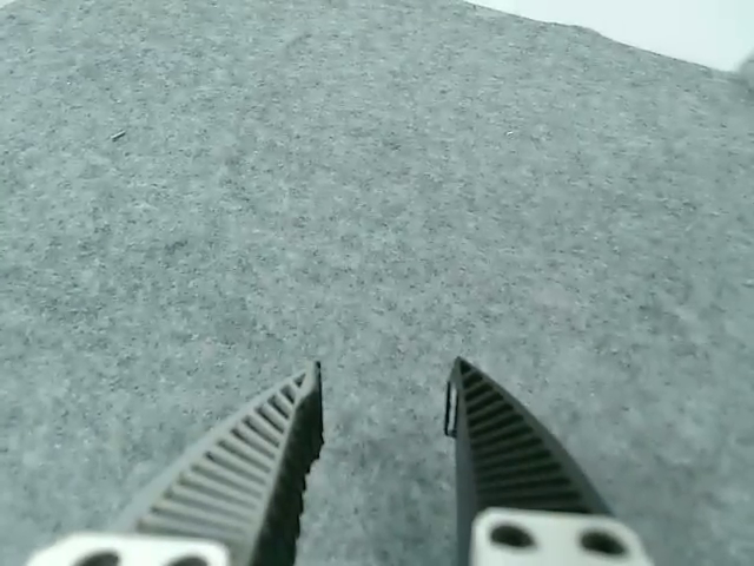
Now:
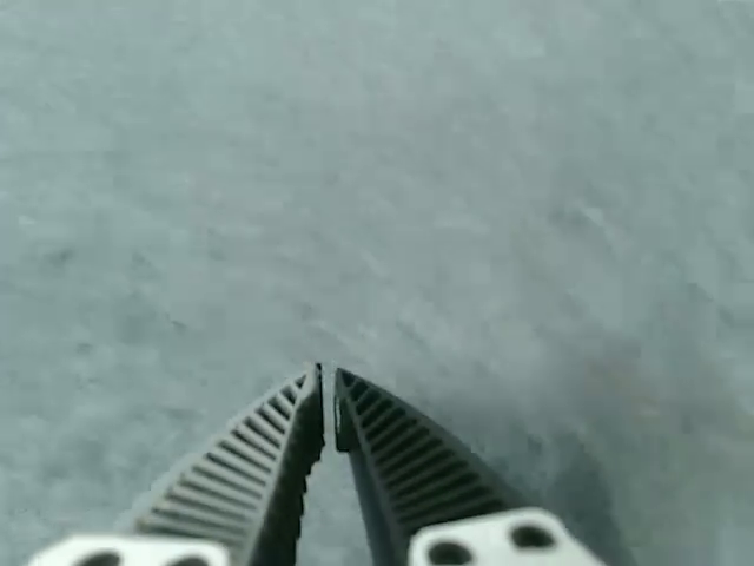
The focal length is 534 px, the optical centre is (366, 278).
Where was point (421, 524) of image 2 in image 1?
on the gripper
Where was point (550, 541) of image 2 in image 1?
on the gripper
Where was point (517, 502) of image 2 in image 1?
on the gripper
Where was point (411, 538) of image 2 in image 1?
on the gripper
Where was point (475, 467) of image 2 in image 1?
on the gripper
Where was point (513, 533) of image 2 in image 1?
on the gripper
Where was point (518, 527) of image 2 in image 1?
on the gripper
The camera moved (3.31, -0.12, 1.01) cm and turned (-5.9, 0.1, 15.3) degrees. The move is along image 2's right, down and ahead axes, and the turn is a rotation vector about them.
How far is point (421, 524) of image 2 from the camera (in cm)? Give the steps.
Match in image 1: it moves with the camera, so can't triangulate
Estimated depth ~ 7.9 cm
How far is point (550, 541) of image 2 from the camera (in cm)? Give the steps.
Match in image 1: it moves with the camera, so can't triangulate
Estimated depth ~ 7.2 cm
